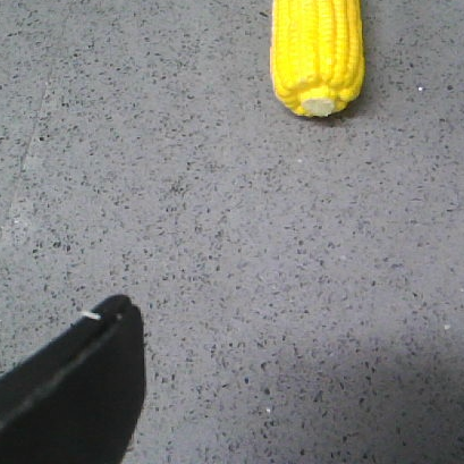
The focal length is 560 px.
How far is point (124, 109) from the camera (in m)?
0.324
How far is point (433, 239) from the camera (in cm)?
28.7
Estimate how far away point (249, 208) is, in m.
0.294
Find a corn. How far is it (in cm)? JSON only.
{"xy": [318, 55], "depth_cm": 29.2}
